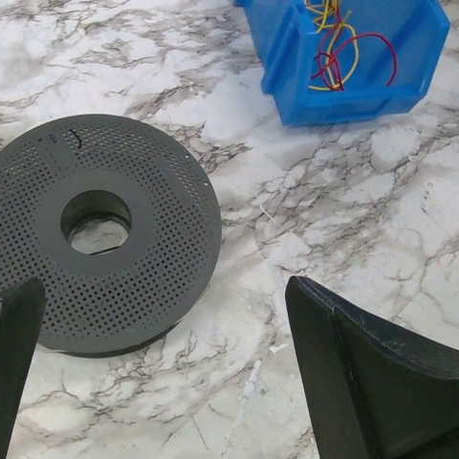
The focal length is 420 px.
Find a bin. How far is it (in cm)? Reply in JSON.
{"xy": [352, 100], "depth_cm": 41.9}
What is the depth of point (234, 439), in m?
0.35
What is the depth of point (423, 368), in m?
0.07
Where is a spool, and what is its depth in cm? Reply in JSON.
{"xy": [161, 191], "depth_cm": 34.1}
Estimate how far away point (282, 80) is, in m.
0.43
